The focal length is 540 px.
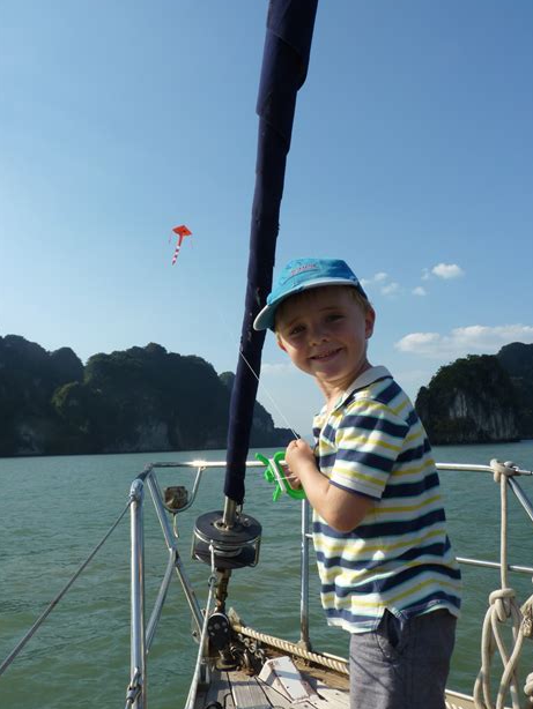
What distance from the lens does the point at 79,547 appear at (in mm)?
11552

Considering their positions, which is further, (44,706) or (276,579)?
(276,579)

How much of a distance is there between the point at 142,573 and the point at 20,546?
39.2ft

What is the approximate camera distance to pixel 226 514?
7.64 ft

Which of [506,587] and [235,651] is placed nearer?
[506,587]

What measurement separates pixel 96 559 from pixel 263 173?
10.1 m

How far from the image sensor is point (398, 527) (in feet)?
3.46

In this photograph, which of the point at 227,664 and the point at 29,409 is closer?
the point at 227,664

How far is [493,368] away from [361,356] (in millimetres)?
83763

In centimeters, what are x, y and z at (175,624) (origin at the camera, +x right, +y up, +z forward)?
(-105, -311, 619)

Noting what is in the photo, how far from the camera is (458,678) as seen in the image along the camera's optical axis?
469 cm

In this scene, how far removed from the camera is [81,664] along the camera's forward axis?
17.5 ft

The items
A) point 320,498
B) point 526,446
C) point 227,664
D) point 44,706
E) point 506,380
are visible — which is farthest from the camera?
point 506,380

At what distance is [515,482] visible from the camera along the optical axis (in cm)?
209

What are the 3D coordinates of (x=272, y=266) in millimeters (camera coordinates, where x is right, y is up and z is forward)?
(18, 271, 1651)

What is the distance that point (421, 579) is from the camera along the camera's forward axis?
3.43 feet

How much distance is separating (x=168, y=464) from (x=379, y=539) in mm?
2155

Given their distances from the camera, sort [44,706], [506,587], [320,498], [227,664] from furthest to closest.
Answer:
[44,706] > [227,664] > [506,587] > [320,498]

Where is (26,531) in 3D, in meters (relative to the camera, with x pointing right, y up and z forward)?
(-6.29, -4.64, 14.10)

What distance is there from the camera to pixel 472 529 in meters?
12.5

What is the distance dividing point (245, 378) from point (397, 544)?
37.1 inches

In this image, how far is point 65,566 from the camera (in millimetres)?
9856

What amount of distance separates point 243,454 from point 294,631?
4493 millimetres
